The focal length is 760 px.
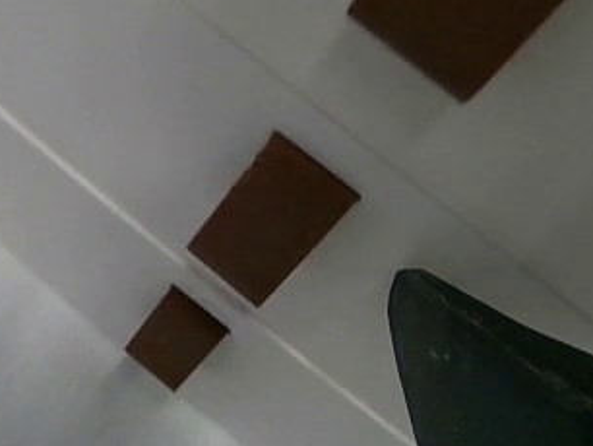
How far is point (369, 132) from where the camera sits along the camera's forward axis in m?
0.130

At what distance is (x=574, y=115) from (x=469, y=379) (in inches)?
1.58

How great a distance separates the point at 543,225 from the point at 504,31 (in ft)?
0.123

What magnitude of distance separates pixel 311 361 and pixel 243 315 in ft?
0.067

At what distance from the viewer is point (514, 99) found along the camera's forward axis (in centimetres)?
11.3

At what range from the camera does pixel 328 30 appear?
12.0cm

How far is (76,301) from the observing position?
0.805ft

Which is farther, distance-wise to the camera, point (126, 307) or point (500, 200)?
point (126, 307)

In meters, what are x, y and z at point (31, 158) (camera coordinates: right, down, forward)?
(-0.072, -0.018, 0.198)

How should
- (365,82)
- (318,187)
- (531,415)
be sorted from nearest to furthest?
(531,415)
(365,82)
(318,187)

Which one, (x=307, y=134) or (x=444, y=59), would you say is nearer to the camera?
(x=444, y=59)

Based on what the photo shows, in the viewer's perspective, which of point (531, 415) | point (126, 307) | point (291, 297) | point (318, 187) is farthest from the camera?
point (126, 307)

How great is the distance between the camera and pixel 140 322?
228 mm

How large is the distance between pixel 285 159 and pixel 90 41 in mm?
48

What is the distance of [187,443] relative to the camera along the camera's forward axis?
24.6cm

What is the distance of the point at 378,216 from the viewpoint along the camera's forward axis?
143 mm

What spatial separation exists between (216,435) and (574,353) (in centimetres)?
16.7

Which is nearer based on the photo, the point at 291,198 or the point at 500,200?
the point at 500,200

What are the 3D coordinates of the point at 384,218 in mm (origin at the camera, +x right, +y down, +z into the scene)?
(16, -1, 143)

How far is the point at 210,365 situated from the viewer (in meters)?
0.225

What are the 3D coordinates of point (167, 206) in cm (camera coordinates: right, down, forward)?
(-3.1, -0.4, 17.9)

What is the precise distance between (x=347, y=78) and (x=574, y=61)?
3.5 centimetres

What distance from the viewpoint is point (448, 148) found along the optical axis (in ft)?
0.408
